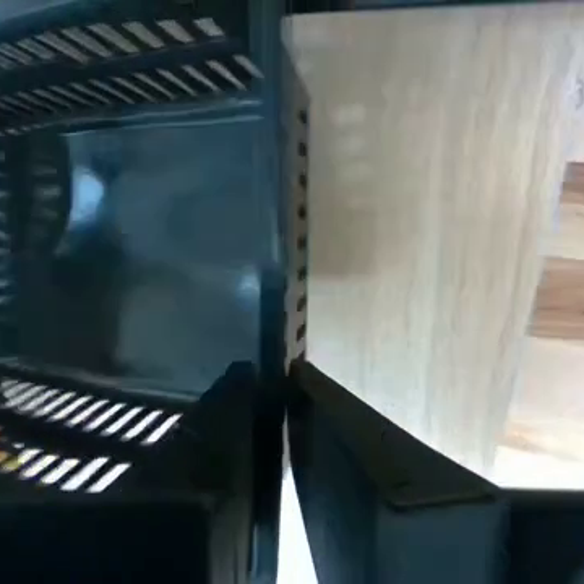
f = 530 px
What translation, sideways and vertical only, points the jaws at the black basket at (47, 167)? I need it in inches.
Left 3.3 inches; up 1.3 inches.
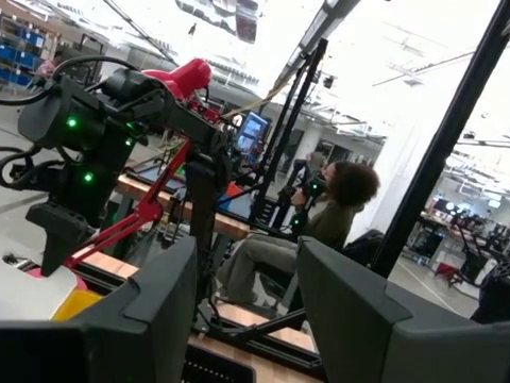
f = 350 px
What translation, sideways and vertical only, points the jaws at the black basket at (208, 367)? I need it in inches.
Left 1.0 inches; down 11.3 inches.
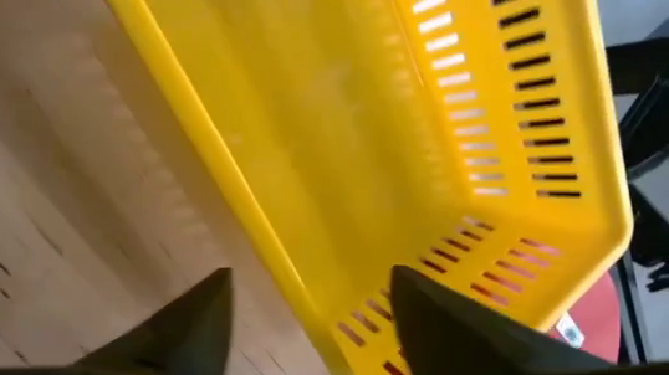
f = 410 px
What translation, sideways and vertical only, points the jaws at the yellow basket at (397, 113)? I need it in inches.
Right 1.4 inches; up 1.5 inches.
